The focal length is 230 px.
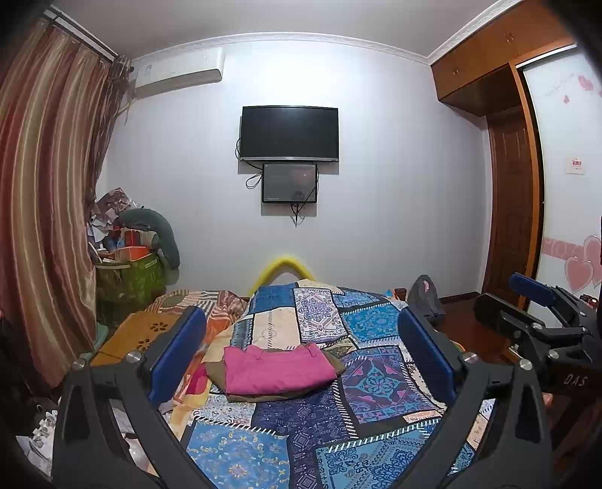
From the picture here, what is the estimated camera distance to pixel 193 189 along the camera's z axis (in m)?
1.64

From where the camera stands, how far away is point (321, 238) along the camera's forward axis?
1.79 metres

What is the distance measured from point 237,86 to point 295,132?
2.223 ft

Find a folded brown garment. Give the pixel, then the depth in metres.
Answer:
[337,364], 0.533 metres

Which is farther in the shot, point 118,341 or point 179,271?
point 179,271

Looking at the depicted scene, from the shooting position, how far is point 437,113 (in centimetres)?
169.1

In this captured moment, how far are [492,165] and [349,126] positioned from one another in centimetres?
164.1

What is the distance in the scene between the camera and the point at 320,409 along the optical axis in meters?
0.38

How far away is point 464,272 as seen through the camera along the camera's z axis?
199.8 cm

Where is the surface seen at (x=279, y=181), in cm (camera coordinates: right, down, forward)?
(-16.4, -44.6, 162.1)

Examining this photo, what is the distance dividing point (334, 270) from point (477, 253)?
1649 millimetres

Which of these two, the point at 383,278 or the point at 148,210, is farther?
the point at 383,278

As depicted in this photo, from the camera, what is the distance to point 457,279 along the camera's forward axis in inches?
78.82

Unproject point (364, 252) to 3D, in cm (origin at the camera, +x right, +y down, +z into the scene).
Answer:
(51.0, 8.2, 184.5)

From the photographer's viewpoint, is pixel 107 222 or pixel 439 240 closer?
pixel 107 222

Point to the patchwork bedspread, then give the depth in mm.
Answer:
(376,380), 479 mm

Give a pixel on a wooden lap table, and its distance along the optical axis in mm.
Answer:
(132, 335), 664 mm

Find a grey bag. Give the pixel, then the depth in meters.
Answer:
(426, 297), 1.673 meters

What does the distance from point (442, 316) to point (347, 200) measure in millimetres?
1247

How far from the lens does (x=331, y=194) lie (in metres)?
1.74

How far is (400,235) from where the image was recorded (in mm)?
1849
